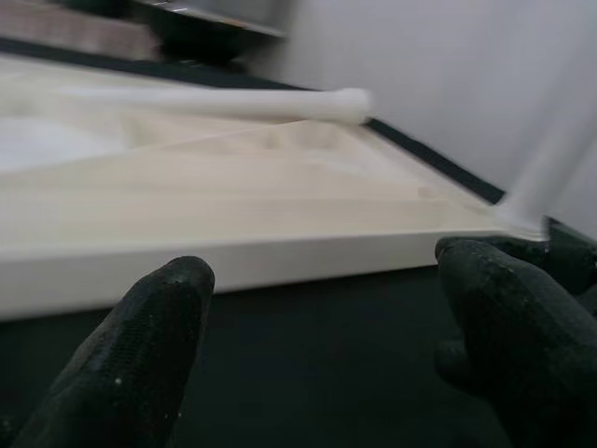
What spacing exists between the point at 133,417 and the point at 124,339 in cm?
1.3

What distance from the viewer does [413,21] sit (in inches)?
30.88

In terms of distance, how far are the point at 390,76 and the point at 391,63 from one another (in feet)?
0.088

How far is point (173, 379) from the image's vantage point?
7.2 cm

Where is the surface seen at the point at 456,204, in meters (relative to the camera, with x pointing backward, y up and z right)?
(-0.345, 0.018, 0.138)

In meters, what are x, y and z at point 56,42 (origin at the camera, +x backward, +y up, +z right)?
(-1.136, 0.543, -0.737)

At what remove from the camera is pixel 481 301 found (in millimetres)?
77

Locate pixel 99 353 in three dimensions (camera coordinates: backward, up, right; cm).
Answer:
(-6.2, -2.1, -3.3)

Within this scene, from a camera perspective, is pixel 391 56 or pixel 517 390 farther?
pixel 391 56

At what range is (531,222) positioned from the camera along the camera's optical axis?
0.353 meters

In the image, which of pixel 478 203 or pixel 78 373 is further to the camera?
pixel 478 203

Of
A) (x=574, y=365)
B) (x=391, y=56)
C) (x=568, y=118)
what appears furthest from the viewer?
(x=391, y=56)

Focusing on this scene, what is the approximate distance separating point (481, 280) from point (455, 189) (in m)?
0.338

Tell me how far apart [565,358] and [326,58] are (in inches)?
37.22

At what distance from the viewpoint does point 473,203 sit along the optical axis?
0.358 metres

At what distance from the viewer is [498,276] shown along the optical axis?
7.5 cm

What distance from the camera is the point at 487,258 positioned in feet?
0.270

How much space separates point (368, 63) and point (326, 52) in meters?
0.120

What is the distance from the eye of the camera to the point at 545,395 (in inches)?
2.40

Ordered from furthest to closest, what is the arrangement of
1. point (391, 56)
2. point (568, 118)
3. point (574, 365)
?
point (391, 56)
point (568, 118)
point (574, 365)

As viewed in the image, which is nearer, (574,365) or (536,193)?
(574,365)

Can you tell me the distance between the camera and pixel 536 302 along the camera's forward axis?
0.220ft

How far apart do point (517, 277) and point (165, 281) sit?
70mm
